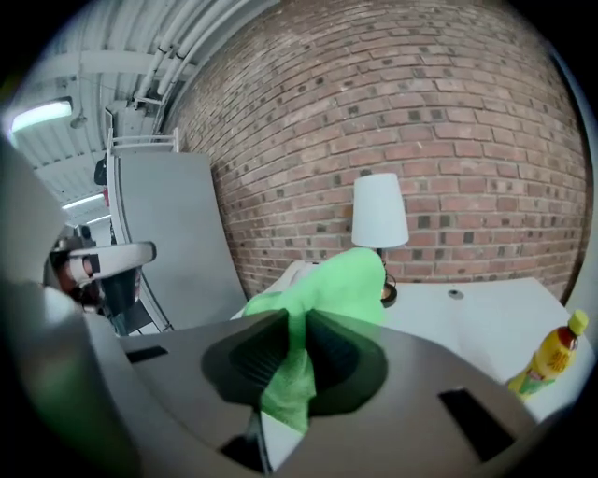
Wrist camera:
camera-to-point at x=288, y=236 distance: 66 cm
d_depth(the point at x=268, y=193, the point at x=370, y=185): 33 cm
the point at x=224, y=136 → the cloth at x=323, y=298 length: 98 cm
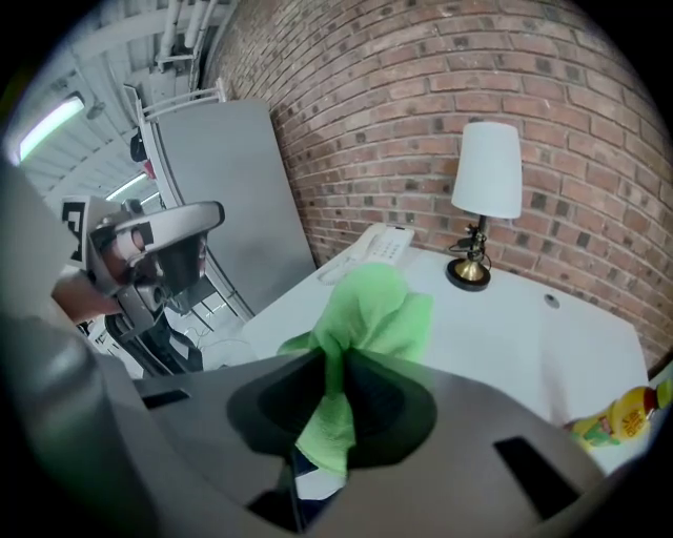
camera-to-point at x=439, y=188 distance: 40 cm
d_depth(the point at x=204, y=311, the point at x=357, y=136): 116 cm
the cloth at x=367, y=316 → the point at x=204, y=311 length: 233 cm
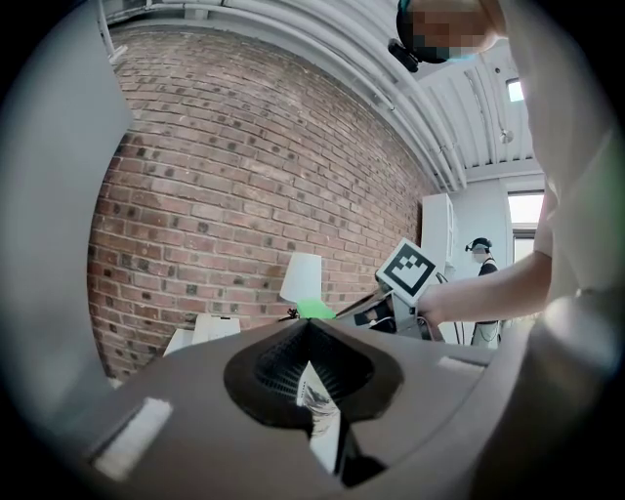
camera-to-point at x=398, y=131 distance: 126 cm
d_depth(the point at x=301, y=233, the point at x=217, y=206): 19 cm
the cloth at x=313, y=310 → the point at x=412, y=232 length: 149 cm
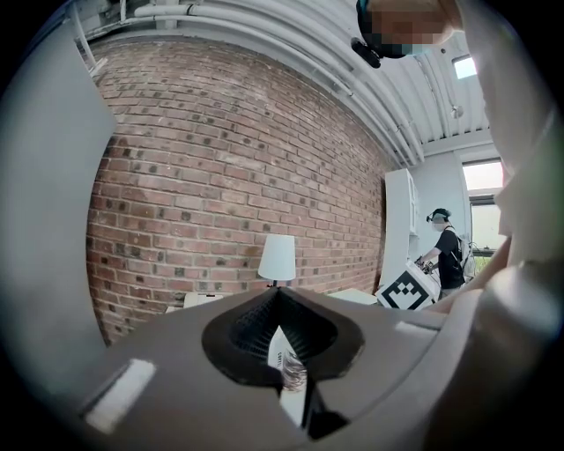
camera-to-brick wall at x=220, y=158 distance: 54 cm
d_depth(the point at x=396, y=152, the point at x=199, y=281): 134 cm
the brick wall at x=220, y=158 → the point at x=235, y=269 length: 51 cm
